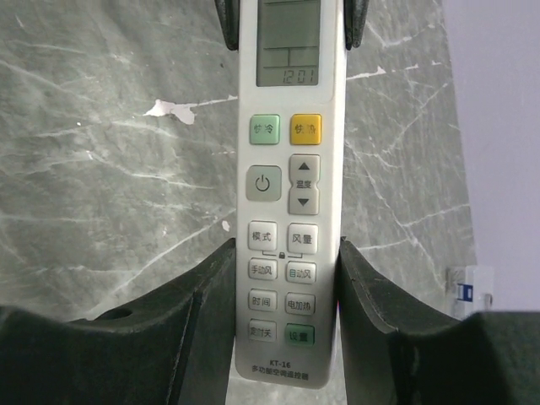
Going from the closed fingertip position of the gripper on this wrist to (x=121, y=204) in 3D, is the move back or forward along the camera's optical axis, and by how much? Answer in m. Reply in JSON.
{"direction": "forward", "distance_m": 0.062}

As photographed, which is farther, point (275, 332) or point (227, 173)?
point (227, 173)

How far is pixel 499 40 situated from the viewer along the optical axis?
1.859 ft

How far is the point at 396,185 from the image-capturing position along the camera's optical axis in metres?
0.458

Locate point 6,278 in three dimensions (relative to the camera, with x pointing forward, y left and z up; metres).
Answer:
(0.174, 0.118, -0.034)

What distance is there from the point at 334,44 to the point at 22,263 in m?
0.168

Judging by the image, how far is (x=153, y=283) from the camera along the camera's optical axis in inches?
8.75

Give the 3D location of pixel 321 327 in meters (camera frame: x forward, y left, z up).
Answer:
(0.122, -0.018, -0.042)

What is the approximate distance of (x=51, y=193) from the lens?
0.187 m

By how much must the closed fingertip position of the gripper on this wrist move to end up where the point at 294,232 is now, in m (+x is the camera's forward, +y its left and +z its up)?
(-0.028, 0.000, 0.008)

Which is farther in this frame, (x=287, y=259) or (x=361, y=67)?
(x=361, y=67)

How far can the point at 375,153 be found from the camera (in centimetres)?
41.9

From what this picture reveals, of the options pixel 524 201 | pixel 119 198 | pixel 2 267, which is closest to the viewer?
pixel 2 267

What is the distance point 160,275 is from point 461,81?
2.069 feet

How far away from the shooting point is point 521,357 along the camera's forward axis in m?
0.029

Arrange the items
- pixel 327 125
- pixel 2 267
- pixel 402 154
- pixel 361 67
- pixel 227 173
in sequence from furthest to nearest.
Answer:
pixel 402 154
pixel 361 67
pixel 227 173
pixel 2 267
pixel 327 125

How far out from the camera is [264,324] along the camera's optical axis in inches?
4.99

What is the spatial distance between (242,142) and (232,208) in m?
0.146

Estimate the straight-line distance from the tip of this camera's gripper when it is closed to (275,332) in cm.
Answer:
3.6

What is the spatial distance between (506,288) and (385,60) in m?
0.534

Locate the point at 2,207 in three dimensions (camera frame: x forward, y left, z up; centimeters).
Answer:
(17.4, 11.9, -0.2)

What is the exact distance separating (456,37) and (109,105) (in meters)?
0.624

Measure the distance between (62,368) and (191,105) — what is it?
0.722 ft

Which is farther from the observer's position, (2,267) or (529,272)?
(529,272)

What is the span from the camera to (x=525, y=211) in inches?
24.38

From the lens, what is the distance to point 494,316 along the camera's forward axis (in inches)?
1.23

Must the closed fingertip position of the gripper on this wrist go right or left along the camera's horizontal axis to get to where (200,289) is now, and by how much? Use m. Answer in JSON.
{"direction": "left", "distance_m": 0.025}
